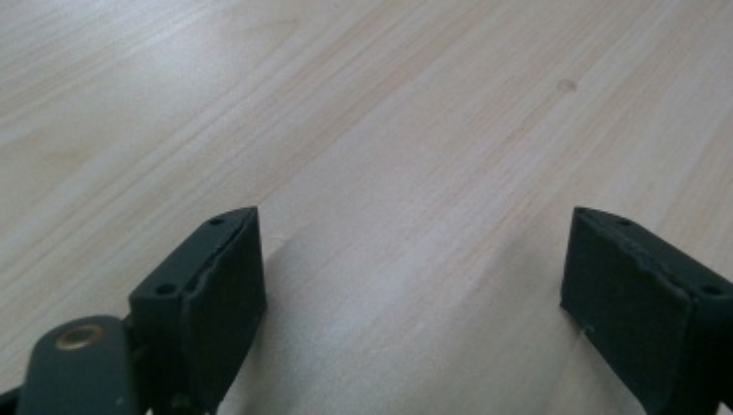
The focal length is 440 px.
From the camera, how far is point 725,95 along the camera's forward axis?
0.445ft

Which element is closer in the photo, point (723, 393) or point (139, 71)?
point (723, 393)

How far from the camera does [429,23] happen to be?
153 millimetres

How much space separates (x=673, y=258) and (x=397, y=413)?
0.198 feet

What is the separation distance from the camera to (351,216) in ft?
0.38

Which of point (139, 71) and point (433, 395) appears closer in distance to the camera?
point (433, 395)

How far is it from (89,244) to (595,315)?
0.390ft

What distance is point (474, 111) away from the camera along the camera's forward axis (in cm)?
13.3

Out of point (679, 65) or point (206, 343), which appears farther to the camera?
point (679, 65)

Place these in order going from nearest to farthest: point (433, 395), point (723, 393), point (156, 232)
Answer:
point (723, 393) < point (433, 395) < point (156, 232)

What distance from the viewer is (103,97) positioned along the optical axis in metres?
0.14

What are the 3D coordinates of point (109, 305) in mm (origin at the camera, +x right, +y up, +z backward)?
(-62, -23, -105)

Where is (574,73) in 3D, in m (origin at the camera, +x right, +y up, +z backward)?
(0.068, 0.044, -0.141)

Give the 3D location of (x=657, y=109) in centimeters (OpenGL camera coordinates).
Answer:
(9.0, 3.0, -13.3)

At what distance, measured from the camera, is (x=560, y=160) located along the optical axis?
0.12 metres

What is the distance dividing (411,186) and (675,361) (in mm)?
73

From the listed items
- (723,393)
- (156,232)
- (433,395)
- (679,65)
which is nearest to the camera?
(723,393)

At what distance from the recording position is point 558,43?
5.84 inches

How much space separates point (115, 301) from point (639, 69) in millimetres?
169

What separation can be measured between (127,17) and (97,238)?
90 mm

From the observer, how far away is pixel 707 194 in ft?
0.39

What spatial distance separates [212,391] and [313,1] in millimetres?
139

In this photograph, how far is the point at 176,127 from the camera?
0.13 meters
